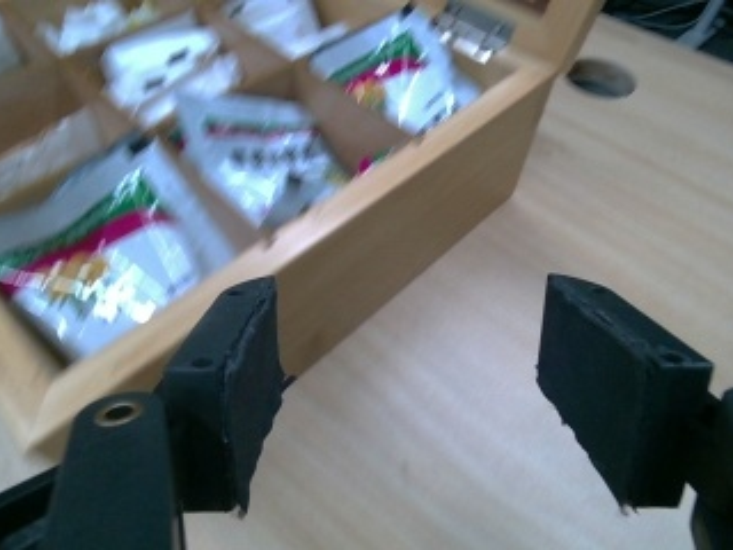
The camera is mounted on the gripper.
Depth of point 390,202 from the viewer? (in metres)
Its depth is about 0.173 metres.
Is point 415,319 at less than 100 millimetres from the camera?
Nope
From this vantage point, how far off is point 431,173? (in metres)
That's 0.182 metres.
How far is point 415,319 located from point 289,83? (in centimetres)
About 11.6 centimetres.
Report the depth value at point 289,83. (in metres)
Approximately 0.213 metres.
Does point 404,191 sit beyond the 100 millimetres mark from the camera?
Yep
